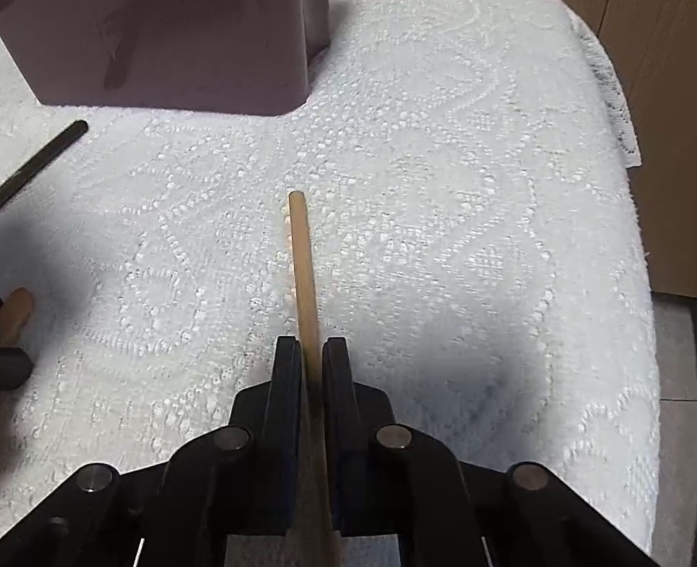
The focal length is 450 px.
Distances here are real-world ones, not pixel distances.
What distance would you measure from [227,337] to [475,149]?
0.125 meters

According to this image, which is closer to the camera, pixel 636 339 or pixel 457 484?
pixel 457 484

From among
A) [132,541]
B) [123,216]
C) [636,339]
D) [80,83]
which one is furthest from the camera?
[80,83]

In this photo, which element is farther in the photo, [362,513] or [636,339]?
[636,339]

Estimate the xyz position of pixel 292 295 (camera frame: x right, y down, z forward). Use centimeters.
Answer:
(-1.9, 0.4, 14.9)

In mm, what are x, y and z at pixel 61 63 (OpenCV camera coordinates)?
(-149, -112, 176)

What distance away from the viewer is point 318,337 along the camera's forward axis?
0.463 ft

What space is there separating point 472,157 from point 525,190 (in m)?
0.026

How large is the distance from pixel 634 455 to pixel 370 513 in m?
0.102

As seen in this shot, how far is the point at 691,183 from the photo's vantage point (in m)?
0.386

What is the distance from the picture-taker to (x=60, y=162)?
0.184 m

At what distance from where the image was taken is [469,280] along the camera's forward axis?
0.150 meters

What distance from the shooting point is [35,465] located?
0.387ft

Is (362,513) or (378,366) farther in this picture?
(378,366)

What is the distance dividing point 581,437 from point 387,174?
12.1 cm

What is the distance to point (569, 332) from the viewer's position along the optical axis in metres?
0.140

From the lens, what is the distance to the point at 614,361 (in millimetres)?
133

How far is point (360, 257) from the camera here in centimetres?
15.5

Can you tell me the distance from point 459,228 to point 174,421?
0.390ft

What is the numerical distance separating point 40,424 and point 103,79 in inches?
6.56

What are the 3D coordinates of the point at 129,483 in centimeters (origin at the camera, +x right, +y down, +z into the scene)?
(-4.0, 3.9, 7.1)

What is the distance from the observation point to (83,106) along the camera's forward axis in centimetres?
20.4

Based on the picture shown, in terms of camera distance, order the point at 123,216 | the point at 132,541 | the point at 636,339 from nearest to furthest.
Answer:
the point at 132,541 → the point at 636,339 → the point at 123,216
